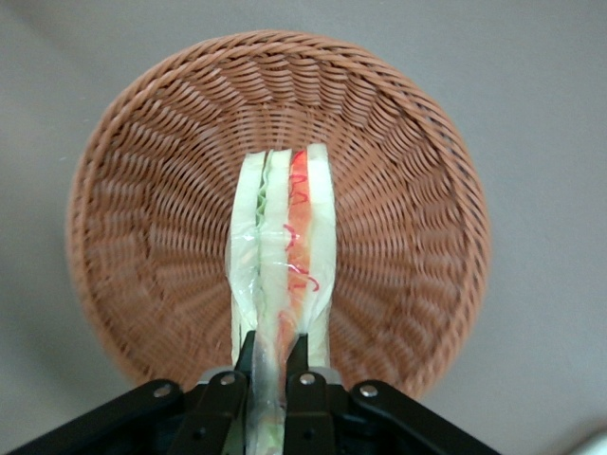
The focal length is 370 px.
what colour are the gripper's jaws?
black
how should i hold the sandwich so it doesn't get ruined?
grip it gently by the sides so the soft bread doesn't get squashed and the filling stays in.
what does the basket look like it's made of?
it looks like woven wicker or something similar.
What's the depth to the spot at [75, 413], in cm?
Roughly 35 cm from the viewpoint.
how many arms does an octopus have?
eight
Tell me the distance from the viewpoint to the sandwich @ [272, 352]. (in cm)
15 cm from the camera.
